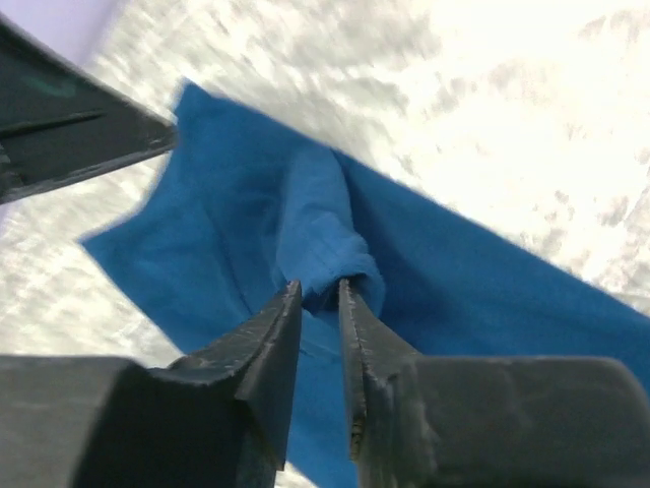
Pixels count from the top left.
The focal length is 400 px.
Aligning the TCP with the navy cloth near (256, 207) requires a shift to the left.
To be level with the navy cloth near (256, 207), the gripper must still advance 127 mm.
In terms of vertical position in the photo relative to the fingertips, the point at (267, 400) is further down.
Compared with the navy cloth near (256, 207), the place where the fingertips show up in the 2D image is lower.
